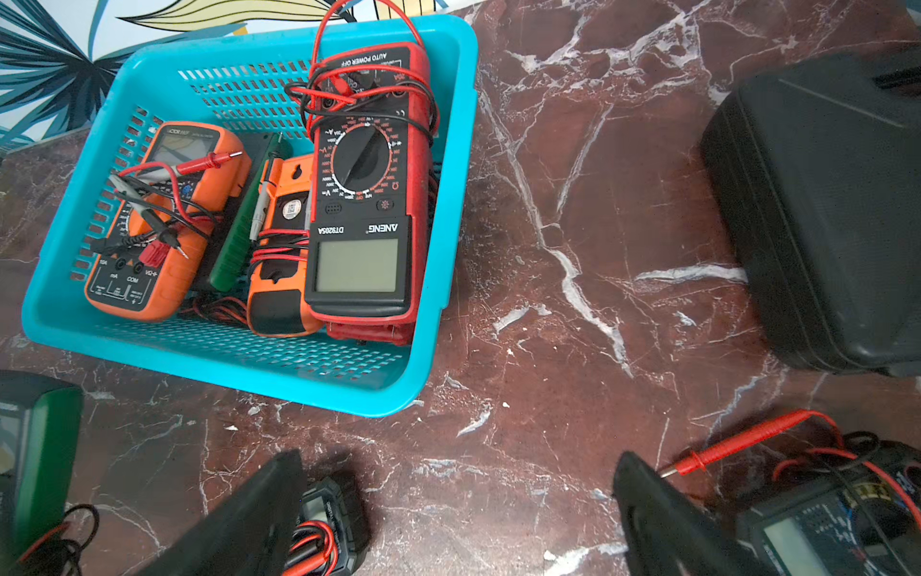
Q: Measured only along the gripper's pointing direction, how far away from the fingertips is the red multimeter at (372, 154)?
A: 0.178 m.
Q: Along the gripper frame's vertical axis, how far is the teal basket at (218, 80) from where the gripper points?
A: Up 0.113 m.
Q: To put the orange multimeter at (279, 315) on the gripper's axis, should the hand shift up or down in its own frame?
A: Down.
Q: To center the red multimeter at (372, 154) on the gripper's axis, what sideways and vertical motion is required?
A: Left 0.058 m / up 0.062 m.
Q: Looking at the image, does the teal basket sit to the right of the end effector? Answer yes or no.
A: No.
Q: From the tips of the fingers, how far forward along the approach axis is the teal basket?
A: 0.300 m.
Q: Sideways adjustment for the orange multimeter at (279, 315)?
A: Left 0.151 m.
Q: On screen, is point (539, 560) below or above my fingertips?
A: Below.
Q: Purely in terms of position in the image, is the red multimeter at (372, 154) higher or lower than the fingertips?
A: Higher.
